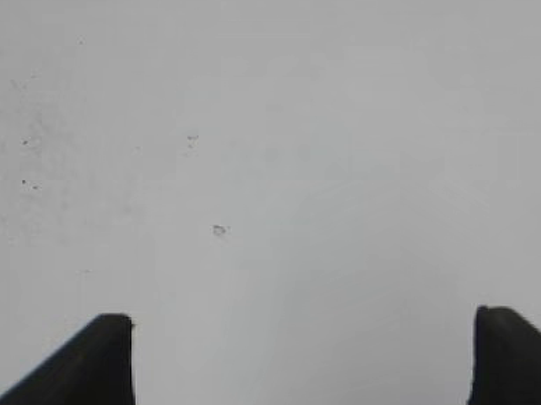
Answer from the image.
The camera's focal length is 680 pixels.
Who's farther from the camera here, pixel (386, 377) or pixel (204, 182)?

pixel (204, 182)

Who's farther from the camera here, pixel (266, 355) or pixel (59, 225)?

pixel (59, 225)

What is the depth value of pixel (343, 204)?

~0.433 metres

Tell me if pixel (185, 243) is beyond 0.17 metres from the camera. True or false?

true

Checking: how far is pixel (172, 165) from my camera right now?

~0.458 metres

